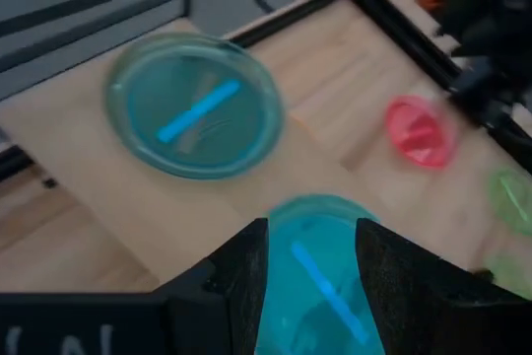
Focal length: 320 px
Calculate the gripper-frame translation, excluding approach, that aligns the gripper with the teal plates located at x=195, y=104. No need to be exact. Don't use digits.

left ten centimetres and up two centimetres

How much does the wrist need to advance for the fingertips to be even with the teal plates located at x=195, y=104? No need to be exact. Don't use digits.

twenty-one centimetres

